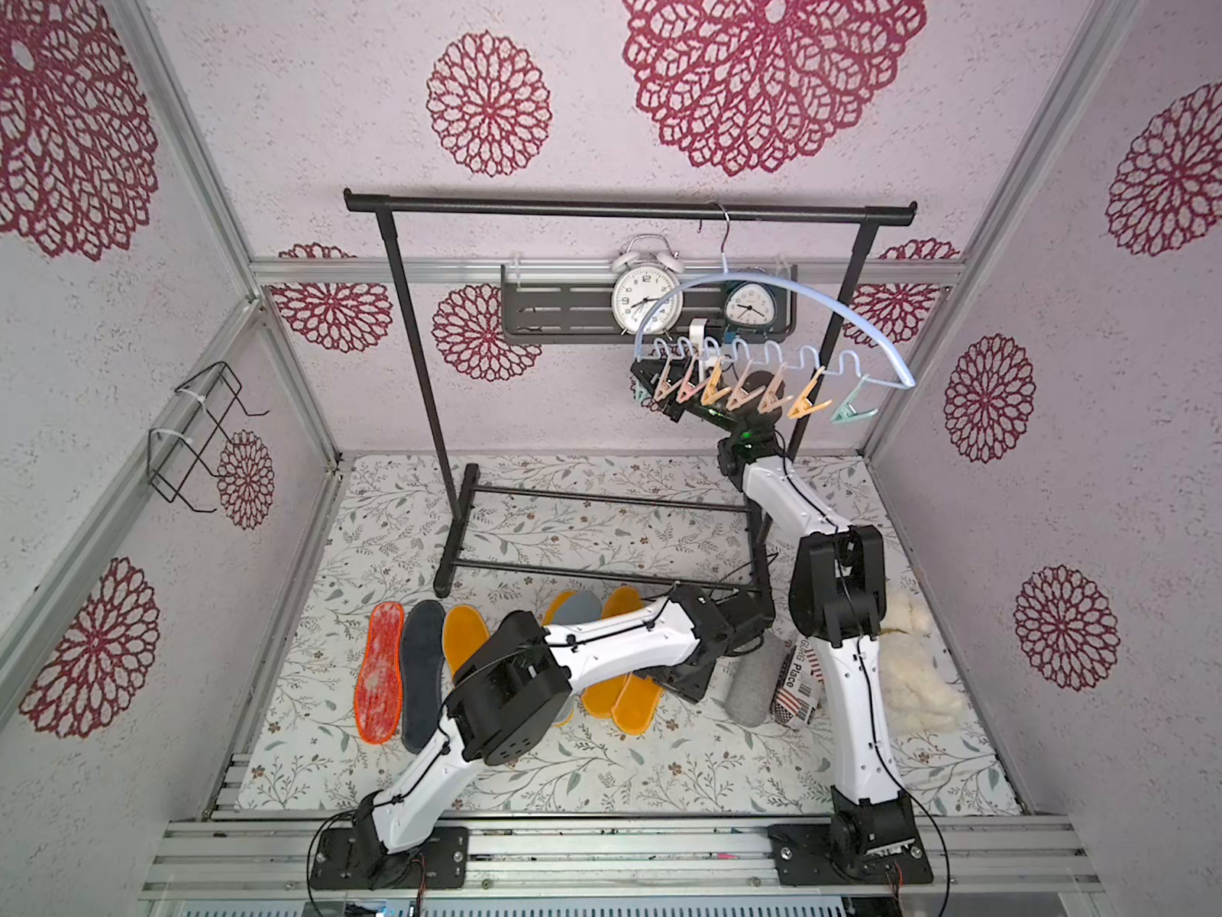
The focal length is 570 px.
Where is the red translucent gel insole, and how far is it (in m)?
(379, 684), 0.902 m
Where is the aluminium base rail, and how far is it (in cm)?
(254, 845), 77.1 cm
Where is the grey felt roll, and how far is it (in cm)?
(751, 678), 88.3 cm
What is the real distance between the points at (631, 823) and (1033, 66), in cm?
115.2
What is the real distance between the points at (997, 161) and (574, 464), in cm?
84.2
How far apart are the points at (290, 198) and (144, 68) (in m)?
0.20
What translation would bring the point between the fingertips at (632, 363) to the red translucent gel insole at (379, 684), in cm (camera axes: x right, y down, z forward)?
-39.8, 50.2, 2.9
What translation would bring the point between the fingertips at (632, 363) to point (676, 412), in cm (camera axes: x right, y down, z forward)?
6.2, 8.0, -2.6
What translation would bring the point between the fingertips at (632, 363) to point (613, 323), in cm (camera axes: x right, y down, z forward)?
-2.5, -8.3, 6.8
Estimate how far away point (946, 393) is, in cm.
103.8
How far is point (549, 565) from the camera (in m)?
1.06
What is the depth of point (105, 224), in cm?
67.4
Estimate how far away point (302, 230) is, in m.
0.91
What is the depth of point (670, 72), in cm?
75.1
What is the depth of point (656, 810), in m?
0.80
